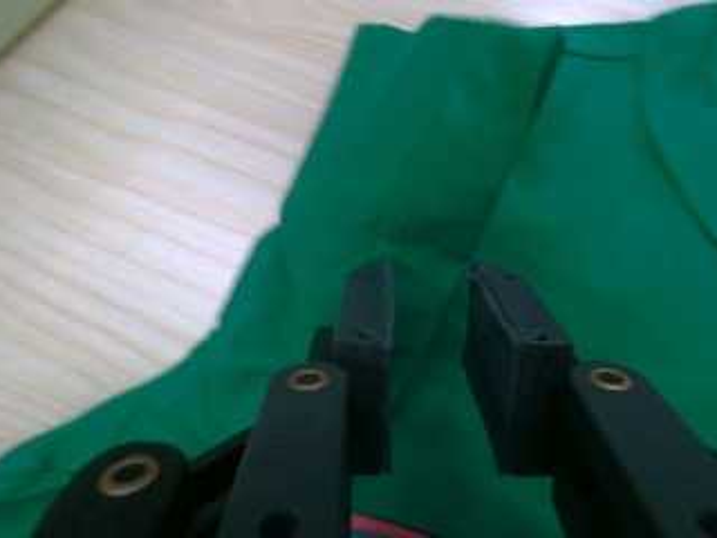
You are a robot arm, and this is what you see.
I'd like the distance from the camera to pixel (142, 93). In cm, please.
17.0cm
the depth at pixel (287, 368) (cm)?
7.0cm
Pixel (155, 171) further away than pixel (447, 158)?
Yes
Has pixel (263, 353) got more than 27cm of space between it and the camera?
No
